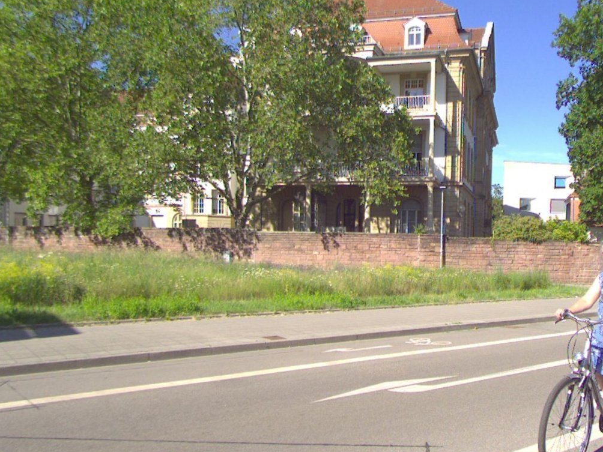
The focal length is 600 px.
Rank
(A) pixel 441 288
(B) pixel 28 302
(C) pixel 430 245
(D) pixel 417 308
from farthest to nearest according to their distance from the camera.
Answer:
1. (C) pixel 430 245
2. (A) pixel 441 288
3. (D) pixel 417 308
4. (B) pixel 28 302

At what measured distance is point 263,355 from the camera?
30.5 feet

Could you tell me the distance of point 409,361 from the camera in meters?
8.61

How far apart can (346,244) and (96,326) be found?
70.3 ft

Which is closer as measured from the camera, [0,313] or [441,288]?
[0,313]

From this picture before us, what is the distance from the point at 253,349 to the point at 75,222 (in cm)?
3121

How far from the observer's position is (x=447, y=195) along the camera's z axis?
42.3 m

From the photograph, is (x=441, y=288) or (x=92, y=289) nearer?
(x=92, y=289)

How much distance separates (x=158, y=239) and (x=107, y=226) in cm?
283

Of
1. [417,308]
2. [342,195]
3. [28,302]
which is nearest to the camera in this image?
[28,302]

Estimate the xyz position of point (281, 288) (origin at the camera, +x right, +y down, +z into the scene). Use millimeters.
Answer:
(-489, 1598, 15841)

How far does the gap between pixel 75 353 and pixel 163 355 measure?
1194 mm

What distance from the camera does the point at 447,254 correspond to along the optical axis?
30173mm

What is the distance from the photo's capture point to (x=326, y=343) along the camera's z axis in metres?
10.5

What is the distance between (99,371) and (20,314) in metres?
3.82

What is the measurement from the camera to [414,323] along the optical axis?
490 inches

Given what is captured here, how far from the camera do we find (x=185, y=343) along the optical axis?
377 inches

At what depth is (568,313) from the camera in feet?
13.8

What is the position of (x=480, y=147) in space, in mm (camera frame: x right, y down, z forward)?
(16152, -6839, 52723)

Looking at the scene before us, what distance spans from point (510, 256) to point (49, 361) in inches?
1013

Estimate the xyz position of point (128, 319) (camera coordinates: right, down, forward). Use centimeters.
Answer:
(-327, 174, 1177)

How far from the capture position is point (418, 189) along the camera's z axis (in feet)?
142
